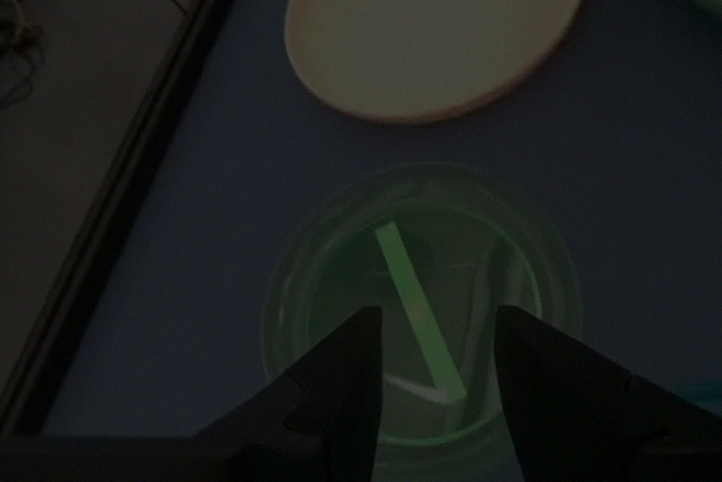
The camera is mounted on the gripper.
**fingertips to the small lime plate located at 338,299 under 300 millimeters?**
yes

